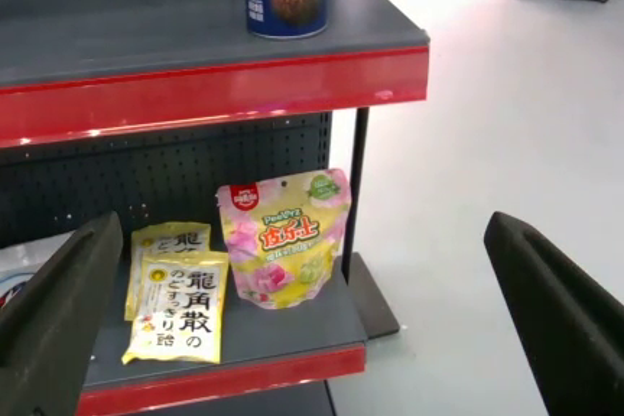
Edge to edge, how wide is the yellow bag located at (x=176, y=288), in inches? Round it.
Maybe 5 inches.
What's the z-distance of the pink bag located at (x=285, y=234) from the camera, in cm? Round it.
It's about 66 centimeters away.
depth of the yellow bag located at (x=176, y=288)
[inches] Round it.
29 inches from the camera.
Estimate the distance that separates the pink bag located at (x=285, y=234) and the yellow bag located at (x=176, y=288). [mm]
194 millimeters or so.
